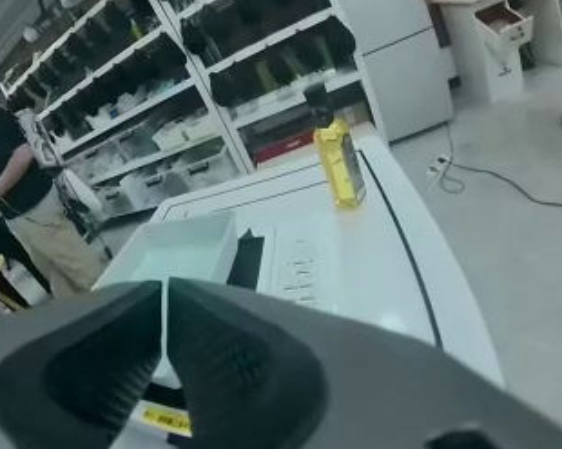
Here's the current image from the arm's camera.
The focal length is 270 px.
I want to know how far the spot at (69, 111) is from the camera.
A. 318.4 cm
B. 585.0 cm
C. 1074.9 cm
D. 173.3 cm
D. 173.3 cm
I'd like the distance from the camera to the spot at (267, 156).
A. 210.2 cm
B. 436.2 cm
A. 210.2 cm
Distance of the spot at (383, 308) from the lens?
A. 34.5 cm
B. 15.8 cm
A. 34.5 cm
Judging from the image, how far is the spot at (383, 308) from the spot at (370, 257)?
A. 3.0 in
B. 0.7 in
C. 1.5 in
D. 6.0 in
A. 3.0 in
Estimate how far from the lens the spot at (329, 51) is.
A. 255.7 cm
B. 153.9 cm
B. 153.9 cm
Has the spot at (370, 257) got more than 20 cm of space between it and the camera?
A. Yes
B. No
A. Yes
